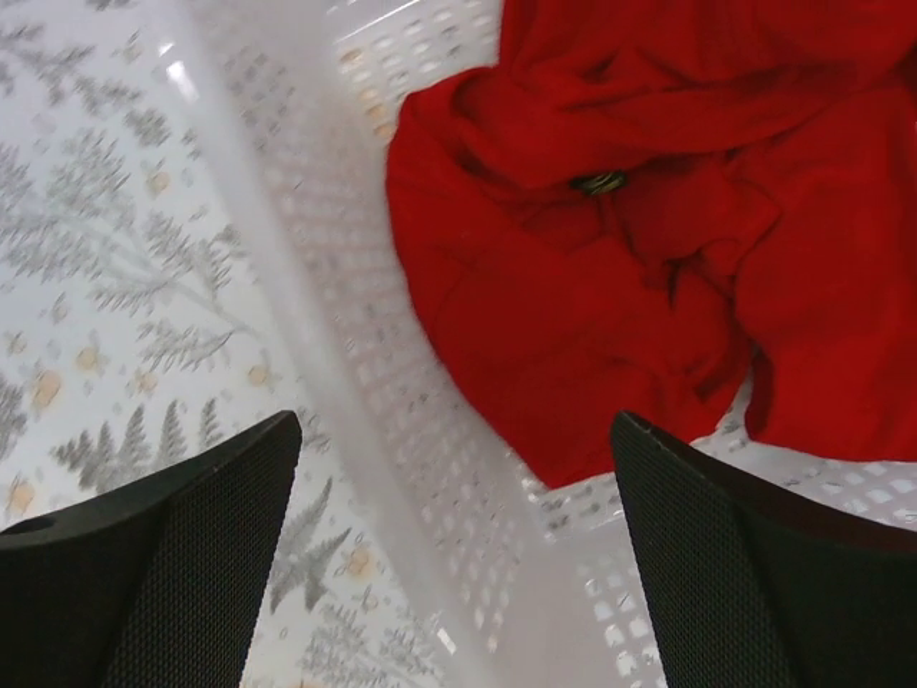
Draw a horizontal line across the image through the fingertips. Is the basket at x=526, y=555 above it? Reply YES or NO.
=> NO.
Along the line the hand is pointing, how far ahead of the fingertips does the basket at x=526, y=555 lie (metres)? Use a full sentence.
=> The approach-axis offset between the TCP and the basket at x=526, y=555 is 0.018 metres.
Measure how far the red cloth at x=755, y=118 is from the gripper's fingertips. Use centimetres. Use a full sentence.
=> The gap between the jaw tips and the red cloth at x=755, y=118 is about 16.4 centimetres.
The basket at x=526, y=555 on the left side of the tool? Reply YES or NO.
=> NO
